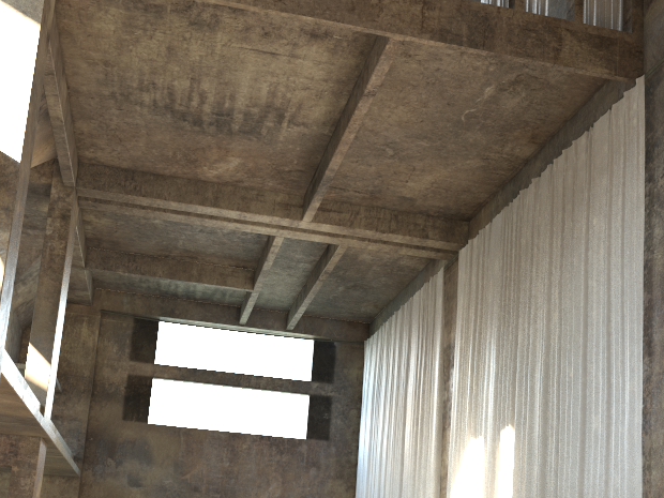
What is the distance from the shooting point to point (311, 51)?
14.7 metres

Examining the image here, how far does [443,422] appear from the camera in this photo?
20072 mm

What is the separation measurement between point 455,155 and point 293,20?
481 centimetres

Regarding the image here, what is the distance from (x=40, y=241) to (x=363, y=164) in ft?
28.1

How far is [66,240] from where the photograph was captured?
61.2 ft

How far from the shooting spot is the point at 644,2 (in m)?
13.9

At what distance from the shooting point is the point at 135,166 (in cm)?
1919

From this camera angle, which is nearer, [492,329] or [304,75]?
[304,75]

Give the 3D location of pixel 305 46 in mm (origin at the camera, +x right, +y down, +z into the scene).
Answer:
(-382, -2951, 14543)

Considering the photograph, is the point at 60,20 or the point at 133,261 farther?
the point at 133,261

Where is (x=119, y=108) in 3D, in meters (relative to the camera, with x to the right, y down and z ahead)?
(-3.67, -2.38, 16.91)

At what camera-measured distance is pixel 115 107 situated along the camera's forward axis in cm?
1689

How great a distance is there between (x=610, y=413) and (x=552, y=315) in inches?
109

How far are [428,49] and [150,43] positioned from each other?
13.7ft

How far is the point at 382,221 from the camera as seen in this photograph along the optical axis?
66.0ft

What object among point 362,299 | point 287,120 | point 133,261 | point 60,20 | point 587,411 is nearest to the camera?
point 587,411

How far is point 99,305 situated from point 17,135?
54.5 ft

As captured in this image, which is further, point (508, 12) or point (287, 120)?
point (287, 120)

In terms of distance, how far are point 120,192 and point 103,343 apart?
31.3 feet

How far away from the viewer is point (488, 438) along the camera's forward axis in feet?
54.9

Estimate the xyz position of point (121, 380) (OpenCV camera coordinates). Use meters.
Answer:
(-6.13, 3.83, 27.31)

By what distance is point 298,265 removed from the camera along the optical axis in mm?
24200

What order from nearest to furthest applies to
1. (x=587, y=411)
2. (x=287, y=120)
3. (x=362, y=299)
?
(x=587, y=411) < (x=287, y=120) < (x=362, y=299)
